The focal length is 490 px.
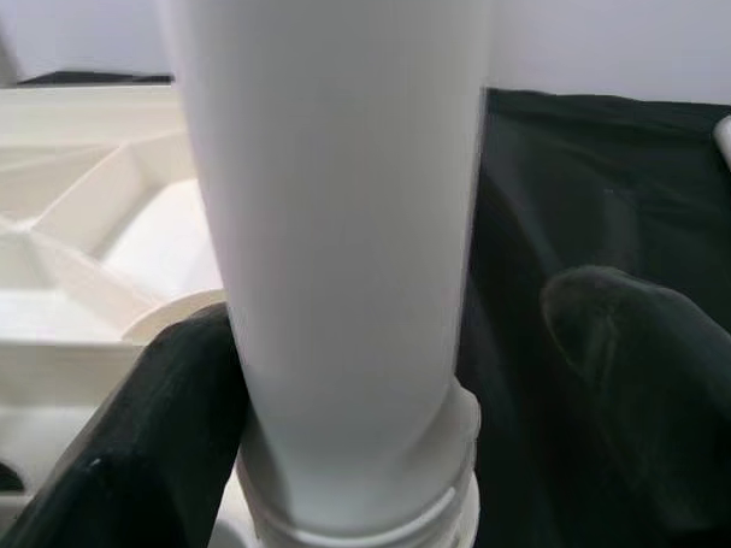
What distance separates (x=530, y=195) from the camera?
316mm

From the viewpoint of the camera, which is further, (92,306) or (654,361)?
(92,306)

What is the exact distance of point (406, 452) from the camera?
0.072 m

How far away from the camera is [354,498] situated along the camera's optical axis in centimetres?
7.3

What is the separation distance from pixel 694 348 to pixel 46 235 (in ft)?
0.897

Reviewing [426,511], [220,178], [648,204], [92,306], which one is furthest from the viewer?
[648,204]

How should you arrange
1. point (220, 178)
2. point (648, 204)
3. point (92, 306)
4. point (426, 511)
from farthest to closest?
point (648, 204) → point (92, 306) → point (426, 511) → point (220, 178)

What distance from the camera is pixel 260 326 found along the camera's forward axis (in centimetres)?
6.1

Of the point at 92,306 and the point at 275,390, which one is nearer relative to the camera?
the point at 275,390

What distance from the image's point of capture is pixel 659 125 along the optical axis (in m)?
0.378

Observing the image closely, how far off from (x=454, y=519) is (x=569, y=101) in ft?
1.318

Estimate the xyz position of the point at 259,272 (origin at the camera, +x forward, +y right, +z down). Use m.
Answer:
(0.057, -0.012, 0.000)

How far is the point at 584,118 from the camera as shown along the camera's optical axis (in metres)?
0.389

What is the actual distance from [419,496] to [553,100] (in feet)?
1.326

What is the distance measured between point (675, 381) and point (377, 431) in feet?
0.133

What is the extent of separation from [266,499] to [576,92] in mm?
412

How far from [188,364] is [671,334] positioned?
70 mm

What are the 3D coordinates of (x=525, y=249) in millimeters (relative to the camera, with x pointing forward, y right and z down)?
(256, 85, -13)

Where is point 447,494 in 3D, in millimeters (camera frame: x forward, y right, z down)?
(76, 13, 34)

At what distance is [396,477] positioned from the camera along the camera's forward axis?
72mm

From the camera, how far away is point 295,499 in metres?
0.075

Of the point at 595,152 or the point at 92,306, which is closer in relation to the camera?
the point at 92,306

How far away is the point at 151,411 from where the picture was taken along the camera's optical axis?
0.064m
